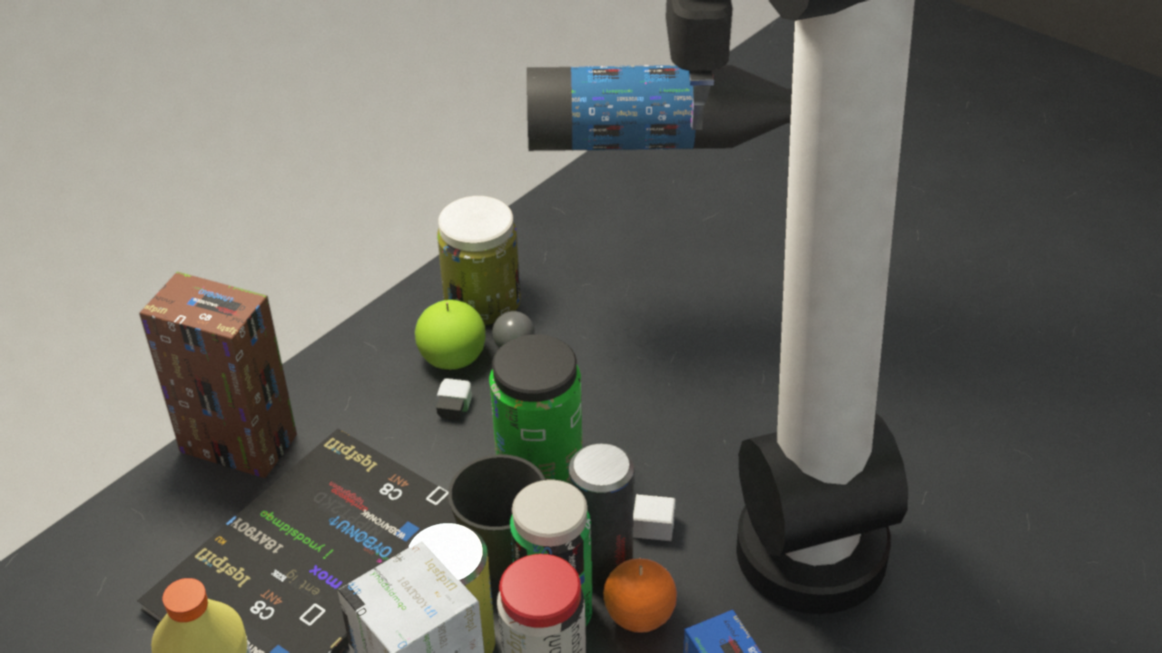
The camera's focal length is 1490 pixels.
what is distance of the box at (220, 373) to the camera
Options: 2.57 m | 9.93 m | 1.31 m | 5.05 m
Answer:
1.31 m
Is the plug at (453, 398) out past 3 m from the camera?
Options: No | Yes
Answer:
No
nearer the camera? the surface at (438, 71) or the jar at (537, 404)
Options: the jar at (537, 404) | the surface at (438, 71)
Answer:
the jar at (537, 404)
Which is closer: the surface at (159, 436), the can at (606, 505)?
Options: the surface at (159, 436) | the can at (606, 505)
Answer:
the can at (606, 505)
